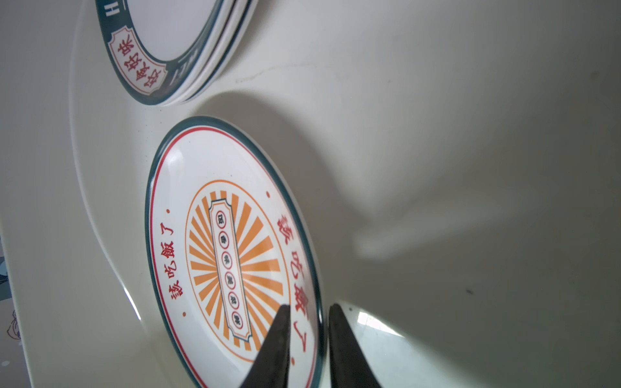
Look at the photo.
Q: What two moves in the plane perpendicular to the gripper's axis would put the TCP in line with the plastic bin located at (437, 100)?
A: Shift 0.041 meters right and 0.080 meters up.
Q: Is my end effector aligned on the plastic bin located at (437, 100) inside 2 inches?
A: No
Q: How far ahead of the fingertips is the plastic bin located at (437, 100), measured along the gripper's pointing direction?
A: About 0.011 meters along the axis.
